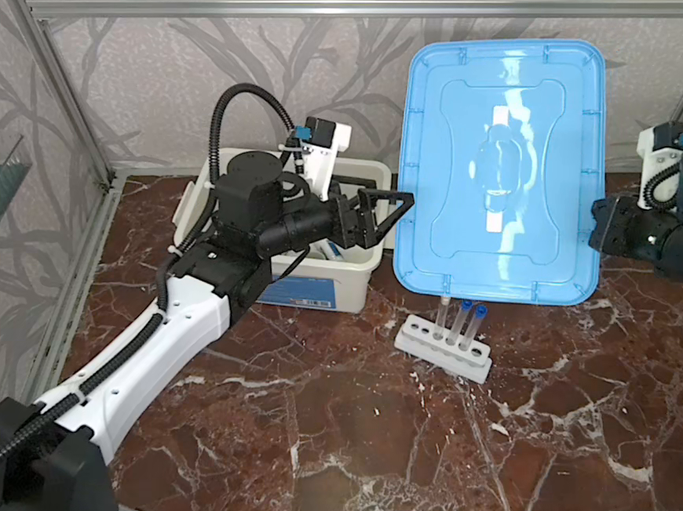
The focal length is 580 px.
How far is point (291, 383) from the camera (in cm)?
94.4
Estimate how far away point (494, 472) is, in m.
0.854
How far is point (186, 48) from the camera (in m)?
1.058
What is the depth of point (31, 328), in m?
1.027
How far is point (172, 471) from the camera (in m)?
0.854
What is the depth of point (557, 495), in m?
0.833
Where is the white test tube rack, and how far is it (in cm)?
(469, 357), 92.4 cm
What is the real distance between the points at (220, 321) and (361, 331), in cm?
47.4
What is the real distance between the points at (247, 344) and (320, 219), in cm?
41.4
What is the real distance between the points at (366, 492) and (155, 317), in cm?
48.0
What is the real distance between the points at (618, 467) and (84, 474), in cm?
76.0
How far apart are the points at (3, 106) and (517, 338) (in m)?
0.948
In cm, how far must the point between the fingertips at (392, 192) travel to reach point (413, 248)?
7.9
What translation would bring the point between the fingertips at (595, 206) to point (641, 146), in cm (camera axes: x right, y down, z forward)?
1.4, -6.3, -8.5
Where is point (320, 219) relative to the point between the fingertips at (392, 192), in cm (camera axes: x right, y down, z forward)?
-8.7, 3.4, -6.6
